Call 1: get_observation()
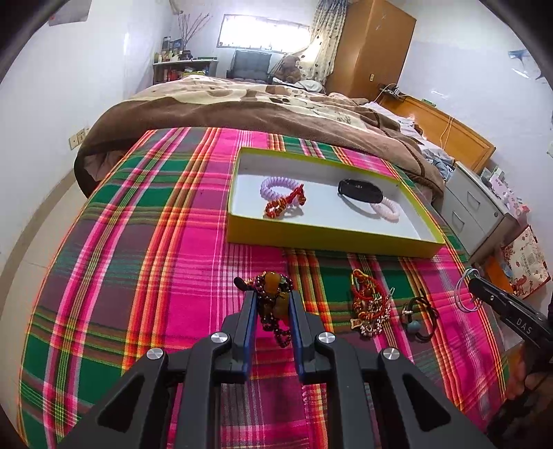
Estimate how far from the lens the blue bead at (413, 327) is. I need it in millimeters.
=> About 156 mm.
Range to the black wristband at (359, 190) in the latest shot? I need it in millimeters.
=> About 264 mm.
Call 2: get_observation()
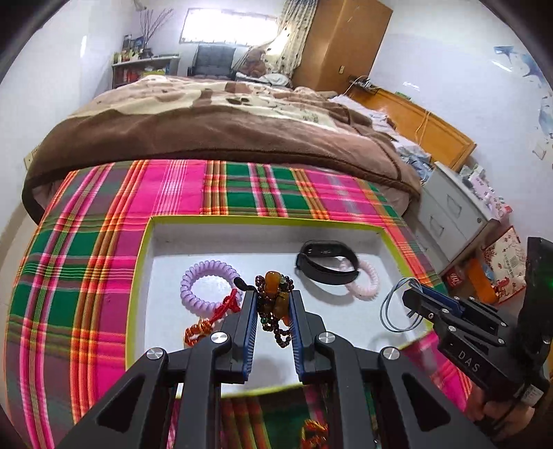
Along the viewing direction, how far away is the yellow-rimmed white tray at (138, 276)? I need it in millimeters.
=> About 140 mm.
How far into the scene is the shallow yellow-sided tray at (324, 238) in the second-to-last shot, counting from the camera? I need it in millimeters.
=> About 195 mm.
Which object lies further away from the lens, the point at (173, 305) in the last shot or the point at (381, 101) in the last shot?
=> The point at (381, 101) in the last shot.
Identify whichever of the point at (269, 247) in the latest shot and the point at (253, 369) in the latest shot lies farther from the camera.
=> The point at (269, 247) in the latest shot.
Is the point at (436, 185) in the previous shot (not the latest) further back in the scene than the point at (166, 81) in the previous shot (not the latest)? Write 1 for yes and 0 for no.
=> 0
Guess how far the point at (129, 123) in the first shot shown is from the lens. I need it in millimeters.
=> About 523 mm.
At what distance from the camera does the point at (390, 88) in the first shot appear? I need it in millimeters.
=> About 1536 mm.
